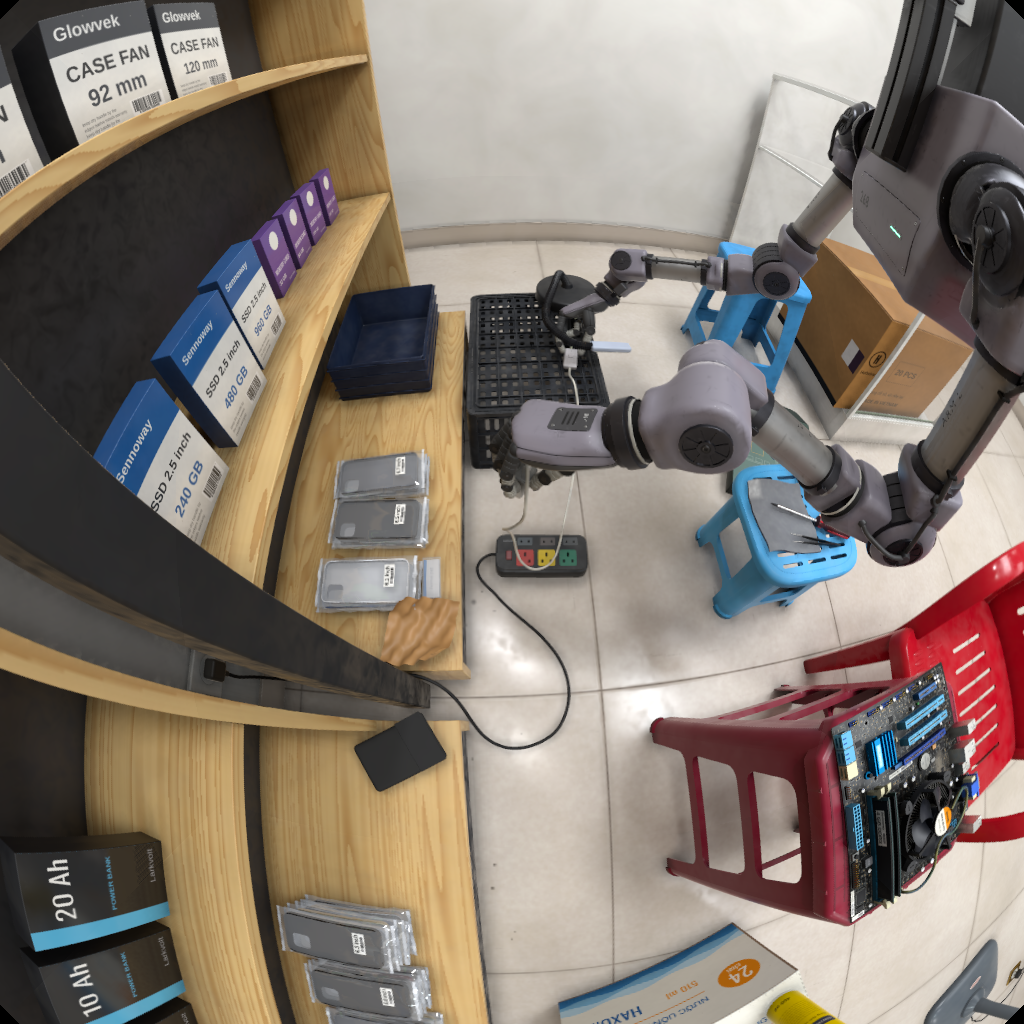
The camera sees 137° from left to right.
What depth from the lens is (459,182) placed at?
4.299 ft

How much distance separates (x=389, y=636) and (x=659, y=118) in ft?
6.10

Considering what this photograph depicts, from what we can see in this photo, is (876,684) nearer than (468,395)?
Yes

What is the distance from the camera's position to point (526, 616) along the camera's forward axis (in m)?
0.83

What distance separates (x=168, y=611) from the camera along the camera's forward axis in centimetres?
15.4

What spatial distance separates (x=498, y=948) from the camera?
50.3 cm

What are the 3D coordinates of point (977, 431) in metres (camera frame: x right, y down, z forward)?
(0.416, -0.072, 0.213)

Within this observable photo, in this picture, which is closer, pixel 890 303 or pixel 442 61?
pixel 890 303

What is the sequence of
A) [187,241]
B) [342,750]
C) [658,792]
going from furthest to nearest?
[658,792]
[342,750]
[187,241]

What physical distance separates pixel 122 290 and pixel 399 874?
89.0 centimetres

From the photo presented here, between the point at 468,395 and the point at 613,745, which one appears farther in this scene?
the point at 468,395

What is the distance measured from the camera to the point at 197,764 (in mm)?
243

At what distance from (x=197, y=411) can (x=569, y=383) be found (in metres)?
0.95

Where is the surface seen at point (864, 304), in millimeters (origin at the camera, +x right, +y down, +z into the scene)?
(914, -538, 751)

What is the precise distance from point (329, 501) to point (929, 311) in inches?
38.91

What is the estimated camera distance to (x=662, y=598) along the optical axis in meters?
0.84

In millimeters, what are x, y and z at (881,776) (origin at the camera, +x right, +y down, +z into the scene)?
(387, 277, 266)

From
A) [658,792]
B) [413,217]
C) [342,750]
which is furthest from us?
[413,217]

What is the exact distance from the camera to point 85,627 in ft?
0.99

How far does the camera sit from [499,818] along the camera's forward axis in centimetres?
64.2

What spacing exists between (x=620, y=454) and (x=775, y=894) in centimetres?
56.2

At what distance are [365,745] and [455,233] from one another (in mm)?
1788

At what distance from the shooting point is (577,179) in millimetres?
1309
